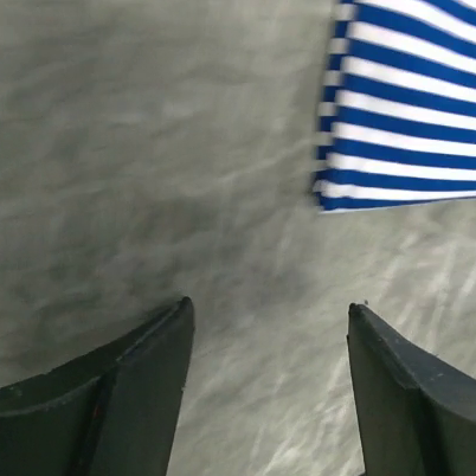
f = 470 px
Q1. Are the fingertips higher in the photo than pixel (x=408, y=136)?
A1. no

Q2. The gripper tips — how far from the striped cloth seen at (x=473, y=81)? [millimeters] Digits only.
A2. 115

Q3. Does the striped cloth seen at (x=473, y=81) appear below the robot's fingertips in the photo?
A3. no

